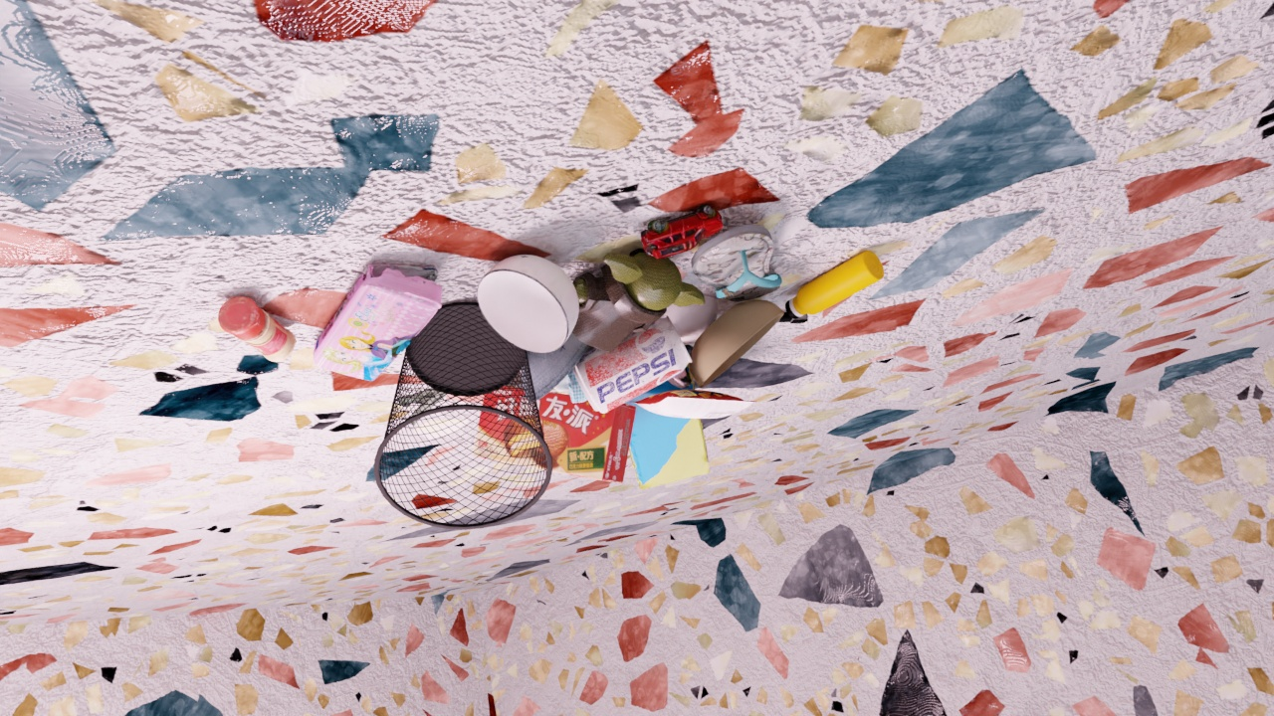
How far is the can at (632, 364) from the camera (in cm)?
114.7
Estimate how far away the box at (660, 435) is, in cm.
138.7
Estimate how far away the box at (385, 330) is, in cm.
103.5
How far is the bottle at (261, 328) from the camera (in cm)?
98.6
